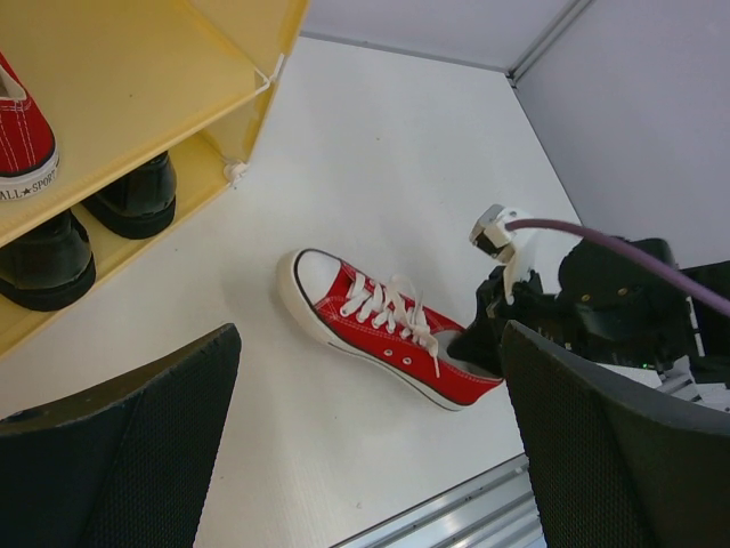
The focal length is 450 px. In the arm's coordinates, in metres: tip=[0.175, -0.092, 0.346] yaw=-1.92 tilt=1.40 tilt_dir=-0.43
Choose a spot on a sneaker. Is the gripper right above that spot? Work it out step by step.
Sneaker: at (382, 325)
Spot straight below the gripper: (212, 451)
Error right in the image ~ 0.129 m
Error up in the image ~ 0.113 m
Image right, in the arm's axes = (cos(yaw), sin(yaw)) = (cos(-1.92), sin(-1.92)) = (-0.342, -0.940)
Image up, in the arm's axes = (-sin(yaw), cos(yaw)) = (0.940, -0.342)
Move = error right * image right + error up * image up = 0.129 * (-0.342, -0.940) + 0.113 * (0.940, -0.342) = (0.062, -0.160) m
New position = tip + move = (0.175, -0.092) + (0.062, -0.160) = (0.237, -0.252) m
Length of the move = sqrt(0.062**2 + (-0.160)**2) = 0.172 m
Lined up (within 0.02 m)? 0.172 >= 0.02, so no
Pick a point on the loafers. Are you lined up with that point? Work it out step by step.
Loafers: at (137, 196)
Spot straight below the gripper: (212, 451)
Error right in the image ~ -0.113 m
Error up in the image ~ 0.209 m
Image right, in the arm's axes = (cos(yaw), sin(yaw)) = (cos(-1.92), sin(-1.92)) = (-0.342, -0.940)
Image up, in the arm's axes = (-sin(yaw), cos(yaw)) = (0.940, -0.342)
Move = error right * image right + error up * image up = -0.113 * (-0.342, -0.940) + 0.209 * (0.940, -0.342) = (0.235, 0.035) m
New position = tip + move = (0.175, -0.092) + (0.235, 0.035) = (0.410, -0.057) m
Length of the move = sqrt(0.235**2 + 0.035**2) = 0.238 m
Lined up (within 0.02 m)? 0.238 >= 0.02, so no
